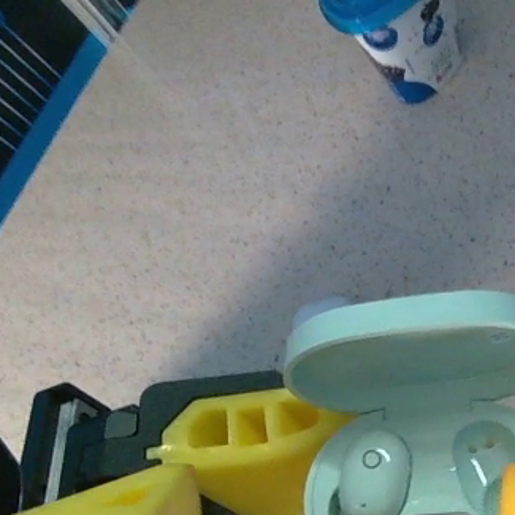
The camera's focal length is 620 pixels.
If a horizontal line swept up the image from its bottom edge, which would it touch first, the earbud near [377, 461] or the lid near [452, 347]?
the earbud
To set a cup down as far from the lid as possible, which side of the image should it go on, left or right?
left
